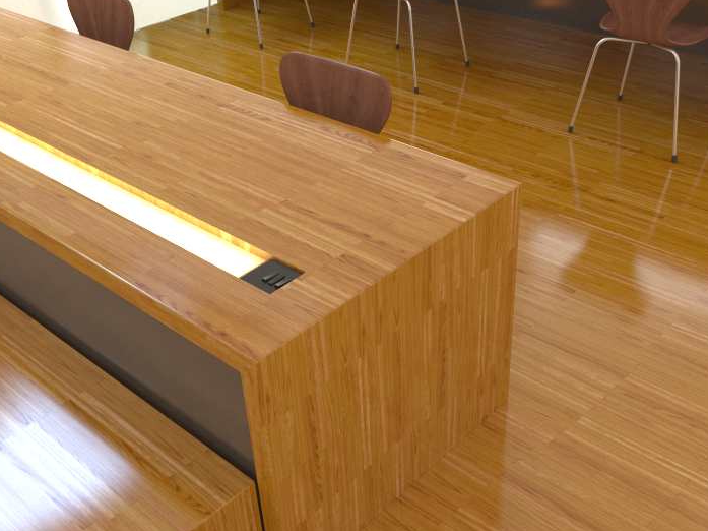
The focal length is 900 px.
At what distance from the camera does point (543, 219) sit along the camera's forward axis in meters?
2.95

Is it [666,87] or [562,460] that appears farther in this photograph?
[666,87]

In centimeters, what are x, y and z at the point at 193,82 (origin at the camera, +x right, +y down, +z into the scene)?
(-45, -51, 249)

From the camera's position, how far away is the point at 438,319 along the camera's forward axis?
1.85 metres

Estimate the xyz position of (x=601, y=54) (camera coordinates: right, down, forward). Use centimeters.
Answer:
(110, -93, 409)

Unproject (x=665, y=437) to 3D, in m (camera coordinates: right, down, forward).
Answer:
(0.72, 0.40, 2.12)

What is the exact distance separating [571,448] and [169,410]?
3.05 ft

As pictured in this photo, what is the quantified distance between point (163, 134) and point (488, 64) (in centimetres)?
222

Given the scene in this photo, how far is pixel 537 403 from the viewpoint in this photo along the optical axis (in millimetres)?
2231

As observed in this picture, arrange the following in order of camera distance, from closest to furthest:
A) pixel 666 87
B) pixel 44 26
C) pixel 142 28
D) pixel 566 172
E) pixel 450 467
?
pixel 450 467 → pixel 44 26 → pixel 566 172 → pixel 666 87 → pixel 142 28

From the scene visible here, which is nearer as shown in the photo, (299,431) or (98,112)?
(299,431)

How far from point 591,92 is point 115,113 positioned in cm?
216

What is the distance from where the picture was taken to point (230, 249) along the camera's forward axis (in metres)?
1.79

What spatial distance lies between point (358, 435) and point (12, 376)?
79cm

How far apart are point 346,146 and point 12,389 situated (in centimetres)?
92

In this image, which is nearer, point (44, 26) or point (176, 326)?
point (176, 326)

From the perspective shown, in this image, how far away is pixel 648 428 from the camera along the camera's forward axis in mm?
2146

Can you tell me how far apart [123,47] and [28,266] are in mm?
1190

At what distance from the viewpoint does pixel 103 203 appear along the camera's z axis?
198 centimetres

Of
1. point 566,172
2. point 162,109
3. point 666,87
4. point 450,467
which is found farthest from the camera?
point 666,87

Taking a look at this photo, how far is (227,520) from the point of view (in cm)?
164

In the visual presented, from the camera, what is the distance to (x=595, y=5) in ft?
14.0

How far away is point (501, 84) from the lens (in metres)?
3.88
